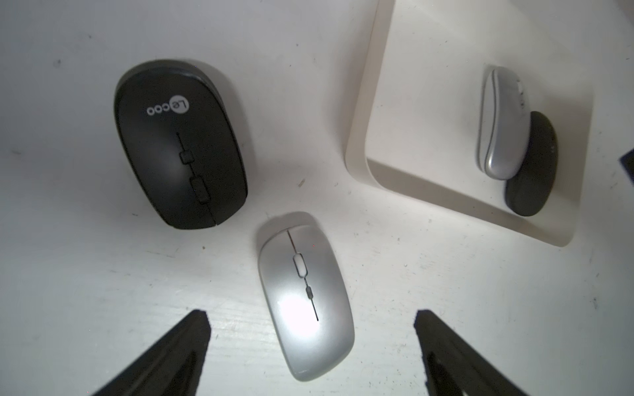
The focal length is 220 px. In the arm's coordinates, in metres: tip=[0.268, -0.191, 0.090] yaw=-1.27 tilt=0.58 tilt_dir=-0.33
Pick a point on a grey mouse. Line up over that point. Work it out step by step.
Grey mouse: pixel (300, 275)
Going straight down, the gripper lands at: (281, 272)
Offset right in the picture ≈ 0.014 m
Offset up in the picture ≈ -0.003 m
Picture right, in the arm's axes = (cos(yaw), sin(yaw)) = (cos(-1.27), sin(-1.27)) = (0.296, -0.955)
Picture up, in the arm's axes = (-sin(yaw), cos(yaw)) = (0.955, 0.296)
Move = offset right * picture right + offset up * picture up = 0.014 * (0.296, -0.955) + (-0.003) * (0.955, 0.296) = (0.001, -0.014) m
New position = tip + move = (0.268, -0.191) + (0.001, -0.014) = (0.269, -0.205) m
Length of the move = sqrt(0.001^2 + (-0.014)^2) = 0.014 m
Already lined up (within 0.02 m)? 0.014 < 0.02, so yes
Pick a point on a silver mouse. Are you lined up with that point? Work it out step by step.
Silver mouse: pixel (505, 127)
Going straight down, the gripper lands at: (281, 272)
Offset right in the picture ≈ 0.223 m
Offset up in the picture ≈ 0.111 m
Picture right, in the arm's axes = (cos(yaw), sin(yaw)) = (cos(-1.27), sin(-1.27)) = (0.296, -0.955)
Picture up, in the arm's axes = (-sin(yaw), cos(yaw)) = (0.955, 0.296)
Move = offset right * picture right + offset up * picture up = 0.223 * (0.296, -0.955) + 0.111 * (0.955, 0.296) = (0.172, -0.180) m
New position = tip + move = (0.268, -0.191) + (0.172, -0.180) = (0.440, -0.371) m
Length of the move = sqrt(0.172^2 + (-0.180)^2) = 0.249 m
Lined up (within 0.02 m)? 0.249 >= 0.02, so no
